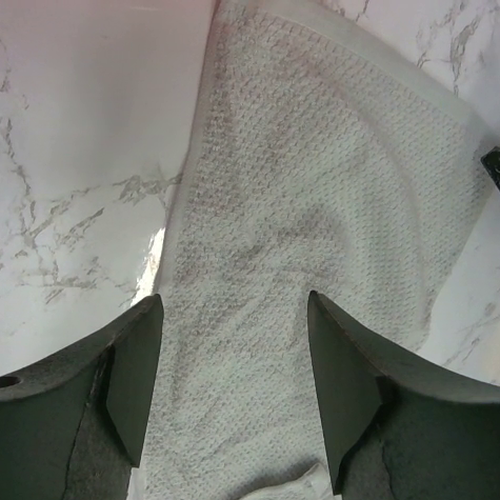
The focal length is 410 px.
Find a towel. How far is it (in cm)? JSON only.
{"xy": [335, 181], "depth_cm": 24.3}
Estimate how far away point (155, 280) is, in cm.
21.9
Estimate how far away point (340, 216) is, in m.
0.25
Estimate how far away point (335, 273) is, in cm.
26.5
